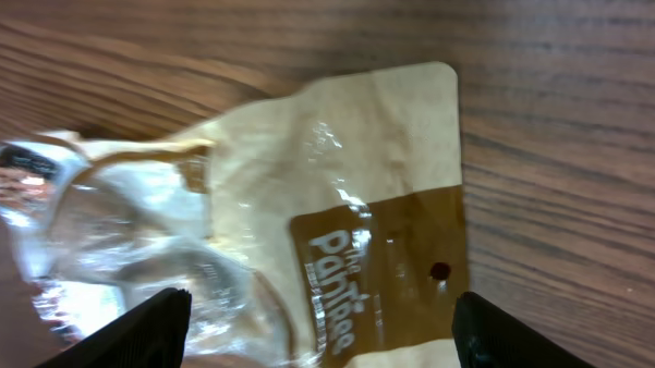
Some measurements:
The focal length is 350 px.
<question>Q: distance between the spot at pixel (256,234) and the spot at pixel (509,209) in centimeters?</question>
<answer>Around 10.1 centimetres.</answer>
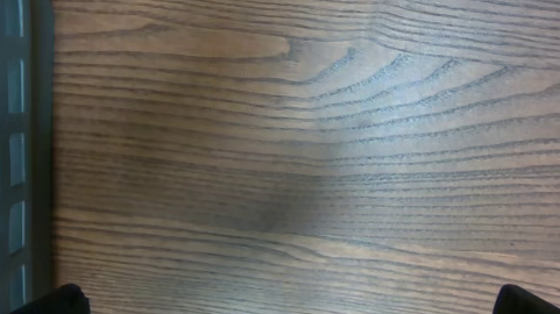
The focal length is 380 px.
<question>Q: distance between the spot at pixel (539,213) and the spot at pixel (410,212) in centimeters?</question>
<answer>Around 8.6 centimetres.</answer>
